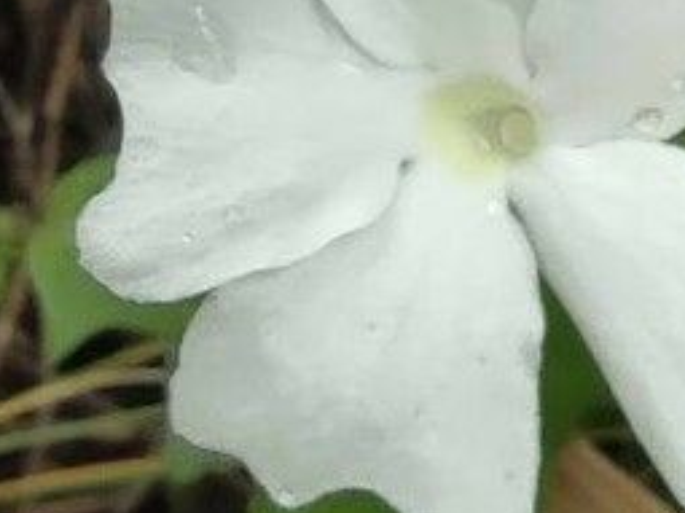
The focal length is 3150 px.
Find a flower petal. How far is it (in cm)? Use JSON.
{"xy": [388, 377], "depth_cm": 17.3}
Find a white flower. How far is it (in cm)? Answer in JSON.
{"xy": [474, 149], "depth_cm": 18.4}
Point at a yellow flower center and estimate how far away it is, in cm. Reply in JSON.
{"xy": [479, 124], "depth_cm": 18.6}
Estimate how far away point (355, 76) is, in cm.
18.1
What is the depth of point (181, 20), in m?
0.174
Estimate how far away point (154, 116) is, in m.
0.172
